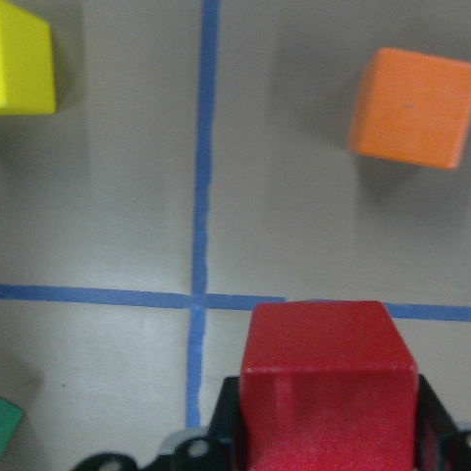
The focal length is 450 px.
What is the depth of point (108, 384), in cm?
29.8
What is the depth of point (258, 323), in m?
0.153
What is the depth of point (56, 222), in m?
0.278
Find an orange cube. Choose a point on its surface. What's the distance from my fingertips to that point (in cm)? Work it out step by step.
Where the fingertips would meet: pixel (324, 402), depth: about 16.0 cm
Orange cube: pixel (419, 109), depth: about 21.5 cm
Forward = object depth - fingertip depth = 21.5 - 16.0 = 5.5 cm
Right of the fingertips: about 4.9 cm
Down from the fingertips: about -11.9 cm
Straight-line distance = sqrt(forward^2 + right^2 + down^2) = sqrt(5.5^2 + 4.9^2 + (-11.9)^2) = 14.0 cm
